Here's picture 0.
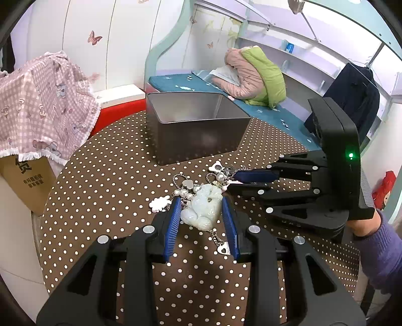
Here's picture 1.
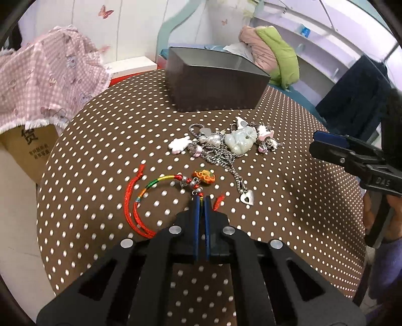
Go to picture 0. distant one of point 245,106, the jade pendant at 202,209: Point 245,106
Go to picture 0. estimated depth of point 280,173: 0.180 m
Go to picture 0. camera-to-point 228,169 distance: 0.227 m
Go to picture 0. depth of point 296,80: 1.190 m
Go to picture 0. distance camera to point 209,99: 0.273 m
